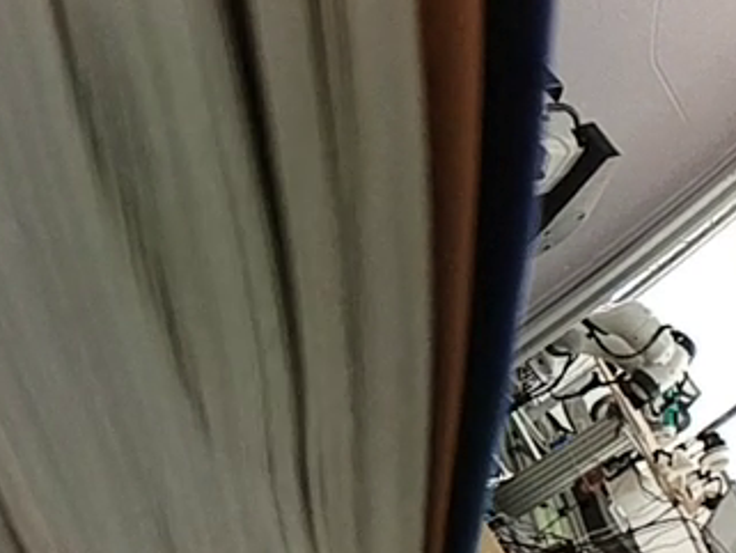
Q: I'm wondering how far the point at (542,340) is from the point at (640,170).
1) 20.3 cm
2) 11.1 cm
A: 1)
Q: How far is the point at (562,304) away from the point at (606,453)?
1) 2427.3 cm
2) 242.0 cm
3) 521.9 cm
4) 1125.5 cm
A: 2)
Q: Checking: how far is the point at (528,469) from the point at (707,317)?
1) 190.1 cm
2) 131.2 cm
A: 1)
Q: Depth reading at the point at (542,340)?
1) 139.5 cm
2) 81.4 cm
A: 2)
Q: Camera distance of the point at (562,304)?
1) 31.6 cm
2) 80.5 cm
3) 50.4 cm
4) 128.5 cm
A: 2)
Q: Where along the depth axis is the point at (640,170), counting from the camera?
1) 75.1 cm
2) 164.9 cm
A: 1)
